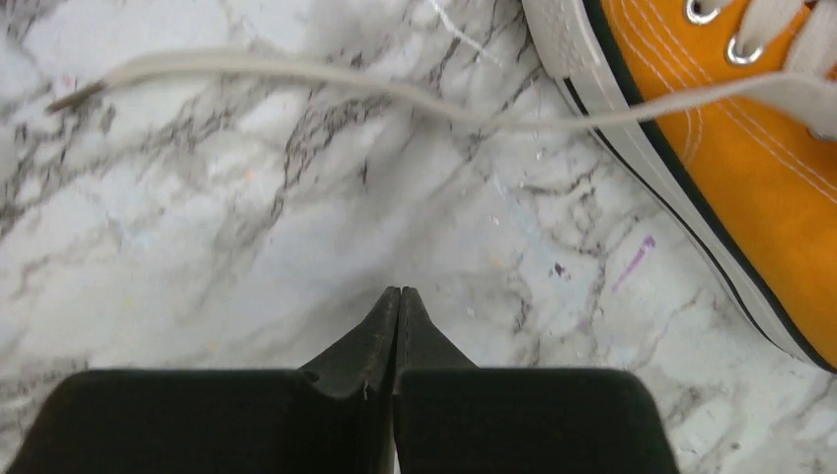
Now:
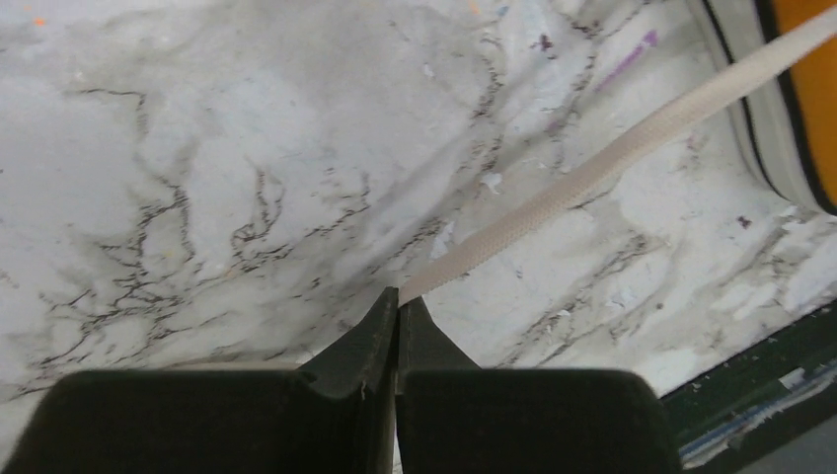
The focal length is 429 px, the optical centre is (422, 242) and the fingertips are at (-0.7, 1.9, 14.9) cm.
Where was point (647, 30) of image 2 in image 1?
[644, 237]
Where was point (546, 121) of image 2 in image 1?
[575, 321]
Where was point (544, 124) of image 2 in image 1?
[574, 324]
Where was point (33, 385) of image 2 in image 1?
out of view
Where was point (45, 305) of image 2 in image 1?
out of view
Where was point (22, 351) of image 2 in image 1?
out of view
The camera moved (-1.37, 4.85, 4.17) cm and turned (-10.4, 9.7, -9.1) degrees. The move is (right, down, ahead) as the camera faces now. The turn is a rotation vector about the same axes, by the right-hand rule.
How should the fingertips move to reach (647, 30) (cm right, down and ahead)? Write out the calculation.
In image 1: (644, 237)
Lens distortion: small
With the camera's turn undone = (644, 237) rotated by (10.4, -9.7, 9.1) degrees = (565, 189)
Parallax in y = 189 - 30 = 159 px
Pixels from centre = 189 - 242 = -53 px
Depth = (focal length · move down - pixels from centre · move ahead) / parallax = (429 · 4.85 - (-53) · 4.17) / 159 = (2080.65 - (-221.01)) / 159 = 2301.66 / 159 = 14.5 cm
Right of the camera ≈ 7.7 cm
Down from the camera ≈ -7.3 cm
From the fingertips = (right, down, depth) - fingertips = (7.7, -7.3, 14.5) - (-0.7, 1.9, 14.9) = (8.4, -9.2, -0.4) cm
Would closing now pinch that exact spot? no
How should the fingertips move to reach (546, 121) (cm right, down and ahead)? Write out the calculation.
In image 1: (575, 321)
Lens distortion: small
With the camera's turn undone = (575, 321) rotated by (10.4, -9.7, 9.1) degrees = (488, 257)
Parallax in y = 257 - 121 = 136 px
Pixels from centre = 257 - 242 = 15 px
Depth = (focal length · move down - pixels from centre · move ahead) / parallax = (429 · 4.85 - 15 · 4.17) / 136 = (2080.65 - 62.55) / 136 = 2018.1 / 136 = 14.8 cm
Right of the camera = (x - centre x) · depth / focal length = (546 - 422) · 14.8 / 429 = 4.3 cm
Down from the camera = (y - centre y) · depth / focal length = (121 - 242) · 14.8 / 429 = -4.2 cm
From the fingertips = (right, down, depth) - fingertips = (4.3, -4.2, 14.8) - (-0.7, 1.9, 14.9) = (5.0, -6.1, -0.1) cm
Would closing now pinch that exact spot? no
